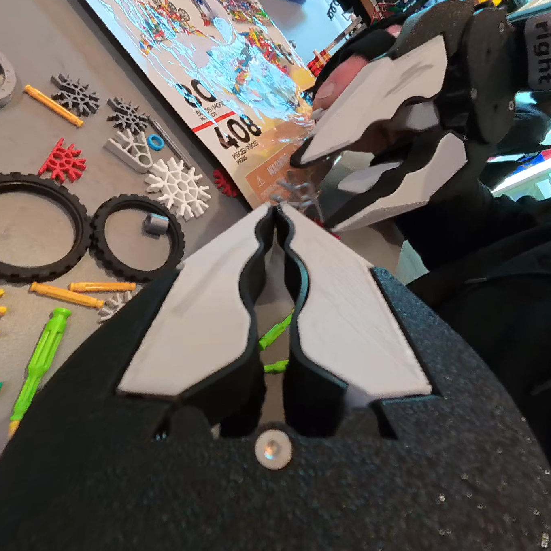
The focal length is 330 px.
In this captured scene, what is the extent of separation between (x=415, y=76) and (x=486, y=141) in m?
0.070

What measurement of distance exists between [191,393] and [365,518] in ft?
0.116

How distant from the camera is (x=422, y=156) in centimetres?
16.9

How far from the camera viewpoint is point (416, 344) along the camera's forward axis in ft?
0.244

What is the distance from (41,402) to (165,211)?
0.391 ft

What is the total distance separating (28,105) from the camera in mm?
143

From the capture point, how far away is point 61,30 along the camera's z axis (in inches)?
6.47

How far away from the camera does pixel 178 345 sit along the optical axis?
0.246ft

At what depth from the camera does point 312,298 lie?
3.39 inches

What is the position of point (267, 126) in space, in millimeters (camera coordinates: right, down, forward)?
(-6, -121, 246)

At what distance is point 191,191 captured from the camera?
0.188 meters

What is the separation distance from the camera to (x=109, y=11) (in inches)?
7.19

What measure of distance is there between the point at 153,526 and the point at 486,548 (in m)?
0.043

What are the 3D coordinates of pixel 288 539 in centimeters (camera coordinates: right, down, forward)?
(0.2, 3.3, 4.6)

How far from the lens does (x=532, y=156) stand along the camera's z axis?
182.2 centimetres

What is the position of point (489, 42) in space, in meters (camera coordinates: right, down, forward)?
(0.116, -0.128, 0.161)

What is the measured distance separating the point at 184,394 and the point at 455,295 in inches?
12.70
